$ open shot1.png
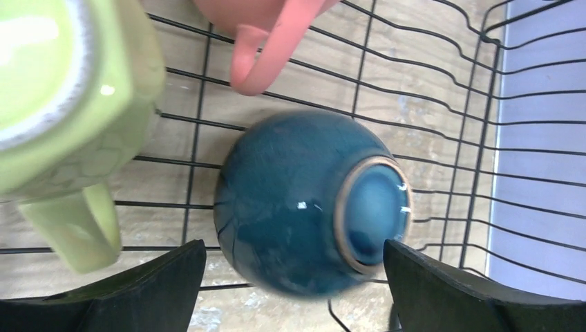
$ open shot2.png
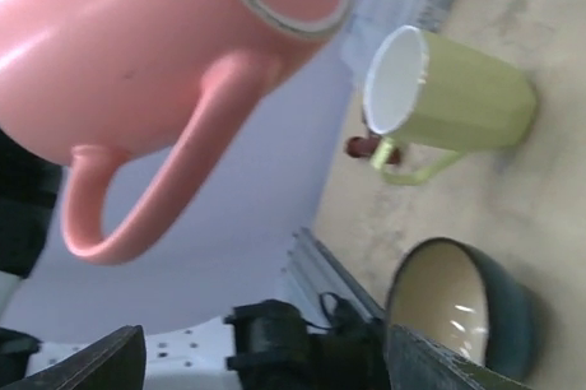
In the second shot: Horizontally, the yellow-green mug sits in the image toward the right.
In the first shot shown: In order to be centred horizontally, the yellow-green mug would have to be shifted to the right.
